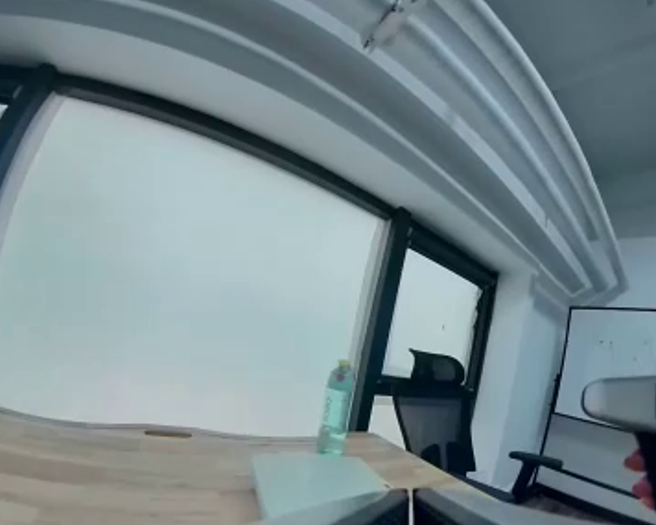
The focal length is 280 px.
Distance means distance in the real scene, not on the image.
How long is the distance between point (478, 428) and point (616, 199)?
8.254 feet

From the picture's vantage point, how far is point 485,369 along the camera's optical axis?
148.1cm

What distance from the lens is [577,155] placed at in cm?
86.3

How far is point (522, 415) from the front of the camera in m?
1.319

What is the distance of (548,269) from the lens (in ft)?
5.534

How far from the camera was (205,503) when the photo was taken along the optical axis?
354mm

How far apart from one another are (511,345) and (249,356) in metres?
1.474

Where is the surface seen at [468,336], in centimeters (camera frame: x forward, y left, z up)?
(158.1, -89.9, -44.7)

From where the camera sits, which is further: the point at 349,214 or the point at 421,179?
the point at 349,214

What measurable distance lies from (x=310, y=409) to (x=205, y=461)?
26.12 inches

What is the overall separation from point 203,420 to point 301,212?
3.010 feet

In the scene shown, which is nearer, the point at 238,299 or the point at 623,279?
the point at 238,299

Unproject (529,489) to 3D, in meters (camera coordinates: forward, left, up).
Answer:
(1.296, -1.539, -1.736)

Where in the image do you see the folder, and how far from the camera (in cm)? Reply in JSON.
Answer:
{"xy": [308, 479], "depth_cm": 39.4}

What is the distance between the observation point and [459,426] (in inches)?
39.51

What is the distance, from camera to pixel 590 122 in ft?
5.385

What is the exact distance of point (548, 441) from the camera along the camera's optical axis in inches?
54.42

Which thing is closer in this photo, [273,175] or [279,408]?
[279,408]
